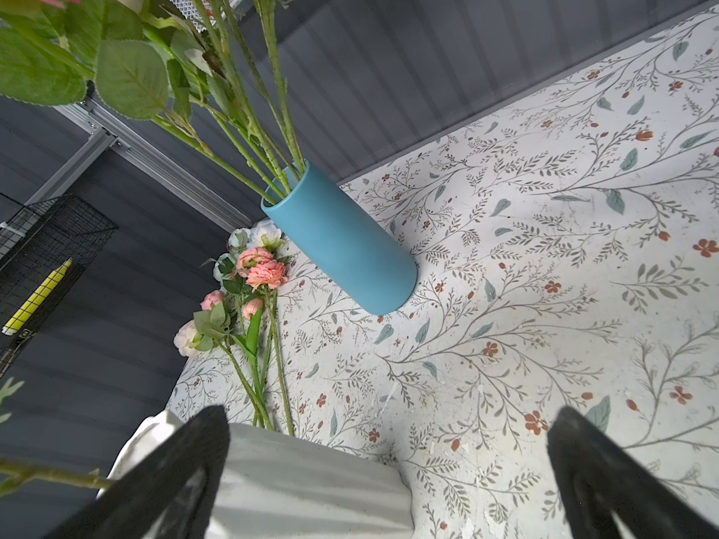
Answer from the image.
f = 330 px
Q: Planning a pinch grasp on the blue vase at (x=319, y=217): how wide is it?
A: 3.3 inches
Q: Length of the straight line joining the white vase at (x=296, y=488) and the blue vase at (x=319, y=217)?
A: 8.7 inches
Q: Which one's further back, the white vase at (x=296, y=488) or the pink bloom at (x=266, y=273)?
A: the pink bloom
